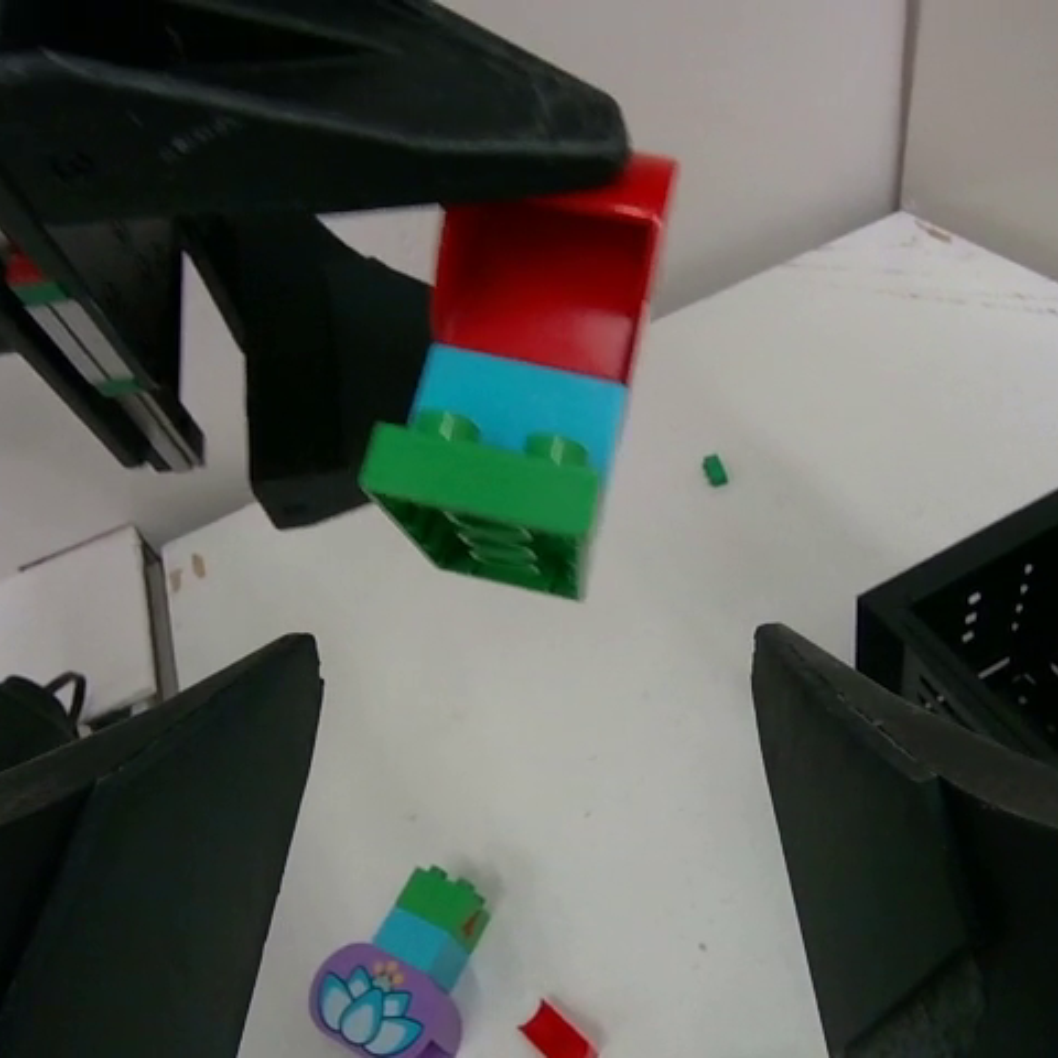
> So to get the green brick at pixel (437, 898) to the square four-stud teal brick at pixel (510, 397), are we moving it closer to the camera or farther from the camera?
closer
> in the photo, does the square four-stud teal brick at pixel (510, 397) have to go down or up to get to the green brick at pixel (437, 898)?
down
